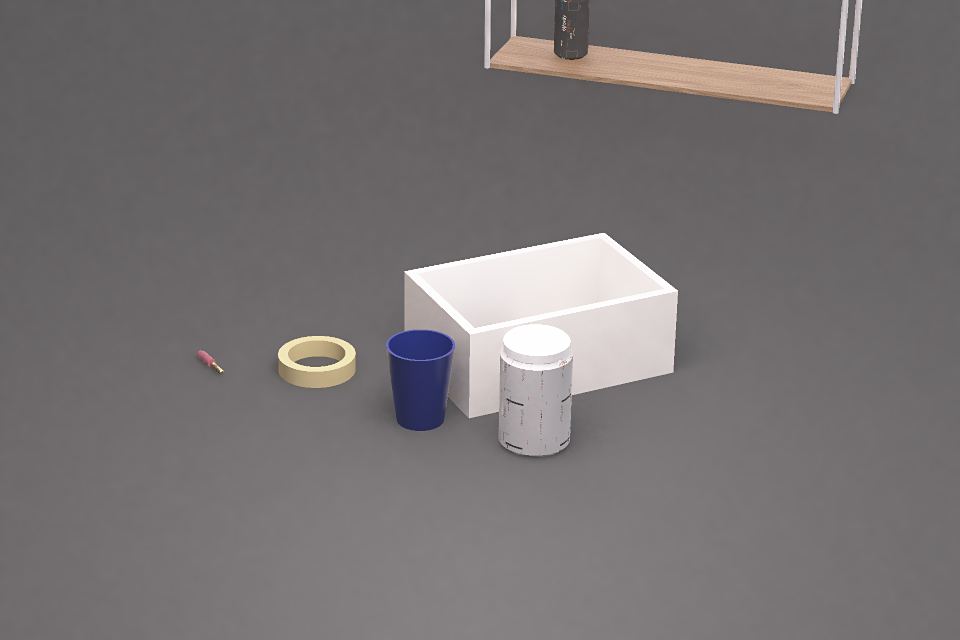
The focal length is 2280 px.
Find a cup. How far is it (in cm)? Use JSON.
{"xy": [420, 377], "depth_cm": 282.8}
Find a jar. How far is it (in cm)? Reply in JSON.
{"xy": [535, 390], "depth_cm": 277.0}
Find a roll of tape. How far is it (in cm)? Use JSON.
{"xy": [316, 373], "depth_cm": 296.3}
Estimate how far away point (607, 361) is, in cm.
296.6
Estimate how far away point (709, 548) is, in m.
2.637
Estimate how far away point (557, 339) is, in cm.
278.8
